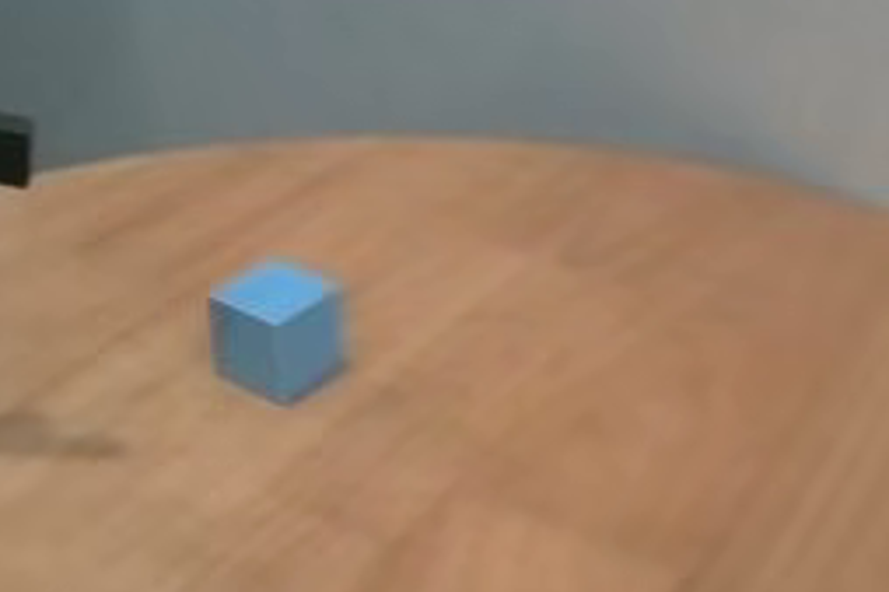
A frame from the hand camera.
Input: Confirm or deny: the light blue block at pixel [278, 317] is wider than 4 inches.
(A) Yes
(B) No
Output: B
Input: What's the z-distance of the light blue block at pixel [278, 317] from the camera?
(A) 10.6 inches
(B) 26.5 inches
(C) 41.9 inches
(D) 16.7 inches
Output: D
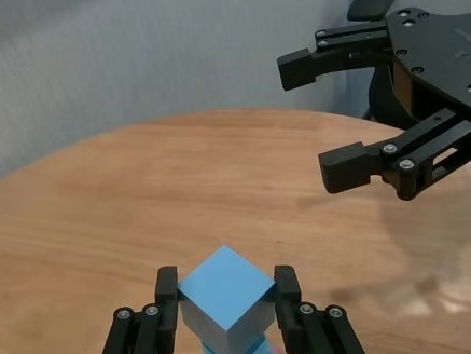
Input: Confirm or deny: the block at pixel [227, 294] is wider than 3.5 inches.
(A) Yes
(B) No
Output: B
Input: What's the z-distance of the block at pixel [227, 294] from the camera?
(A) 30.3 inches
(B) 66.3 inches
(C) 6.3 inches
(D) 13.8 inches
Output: C
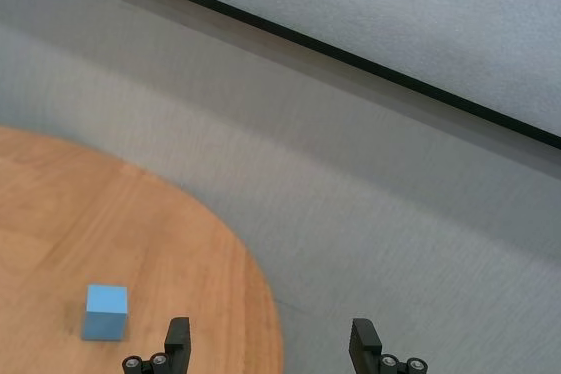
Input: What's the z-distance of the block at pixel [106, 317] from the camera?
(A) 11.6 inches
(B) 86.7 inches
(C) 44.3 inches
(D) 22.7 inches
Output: A
